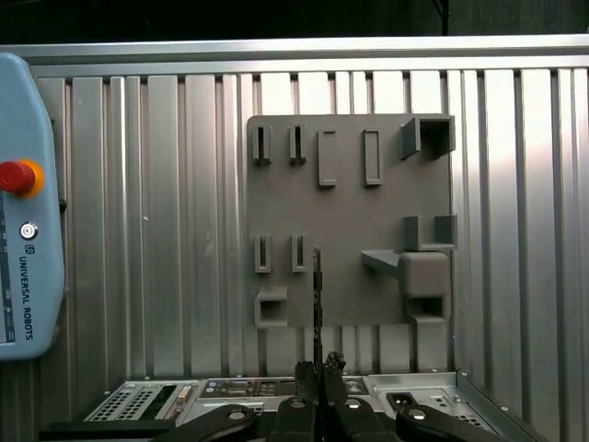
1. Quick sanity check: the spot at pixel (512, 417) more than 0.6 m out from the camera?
No.
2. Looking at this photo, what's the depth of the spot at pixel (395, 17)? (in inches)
I'd say 46.7 in.
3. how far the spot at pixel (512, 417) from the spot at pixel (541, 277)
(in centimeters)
Straight line: 16.5 cm.
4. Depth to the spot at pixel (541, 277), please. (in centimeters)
The camera is 38.0 cm from the spot at pixel (541, 277).
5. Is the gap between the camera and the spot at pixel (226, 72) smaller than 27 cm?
No.
